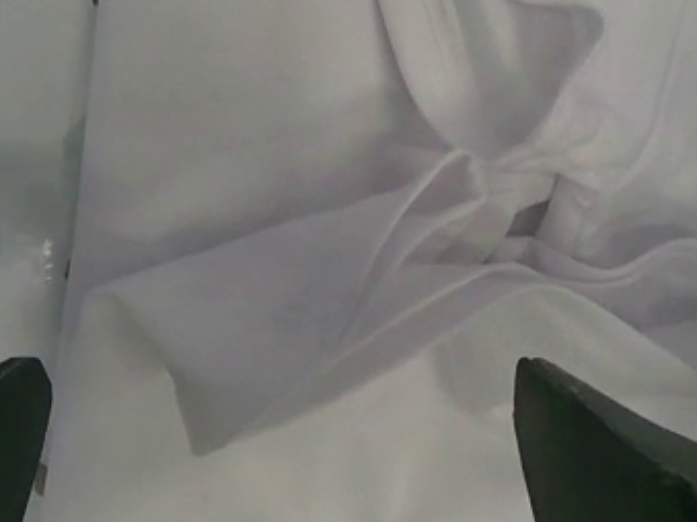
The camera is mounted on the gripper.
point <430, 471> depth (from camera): 9.6 inches
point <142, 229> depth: 7.5 inches
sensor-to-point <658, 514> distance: 3.5 inches
